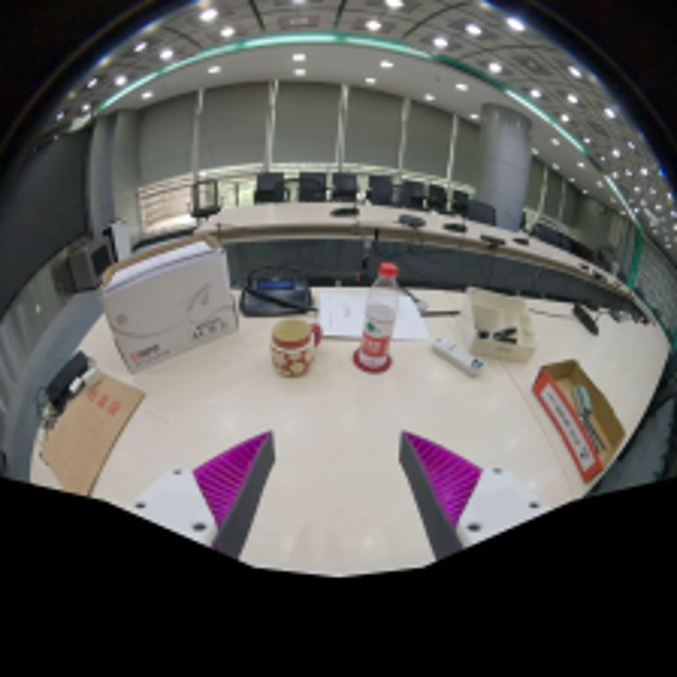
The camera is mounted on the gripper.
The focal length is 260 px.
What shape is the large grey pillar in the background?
A cylinder
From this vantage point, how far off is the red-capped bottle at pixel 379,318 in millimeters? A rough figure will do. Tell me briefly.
It's roughly 495 mm from the lens.
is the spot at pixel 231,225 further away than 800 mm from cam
Yes.
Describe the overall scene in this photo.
A gripper with two purple-ridged fingers reaches over a pale table holding various everyday items. Behind it is a large meeting room with long tables, rows of dark chairs and many ceiling lights.
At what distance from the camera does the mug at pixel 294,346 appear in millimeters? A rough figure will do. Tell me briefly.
Somewhere near 494 mm.
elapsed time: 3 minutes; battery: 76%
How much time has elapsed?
3 minutes
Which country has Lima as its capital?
Peru
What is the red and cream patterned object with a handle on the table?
It is a mug.
